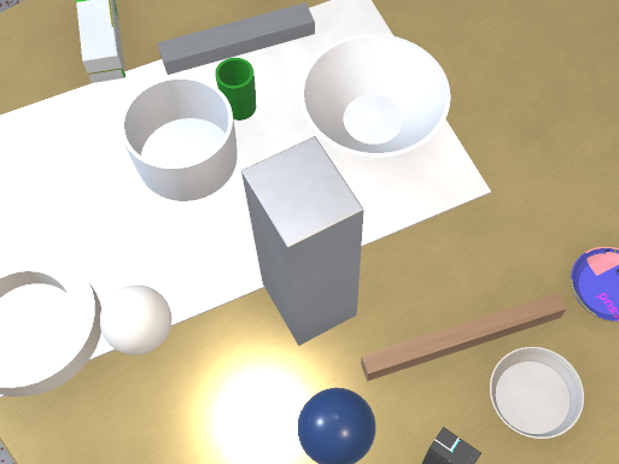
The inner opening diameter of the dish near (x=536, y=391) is 6.8 centimetres.
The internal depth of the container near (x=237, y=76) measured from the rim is 4.7 centimetres.
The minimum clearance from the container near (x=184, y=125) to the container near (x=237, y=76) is 0.8 centimetres.
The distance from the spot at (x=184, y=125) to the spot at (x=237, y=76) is 6.5 centimetres.
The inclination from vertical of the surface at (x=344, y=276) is 0°.
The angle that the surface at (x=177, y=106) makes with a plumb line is 3°.
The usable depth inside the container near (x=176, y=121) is 5.4 centimetres.
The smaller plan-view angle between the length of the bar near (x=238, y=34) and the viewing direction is 74°.
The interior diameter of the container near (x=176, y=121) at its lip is 8.4 centimetres.
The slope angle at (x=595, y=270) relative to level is 0°.
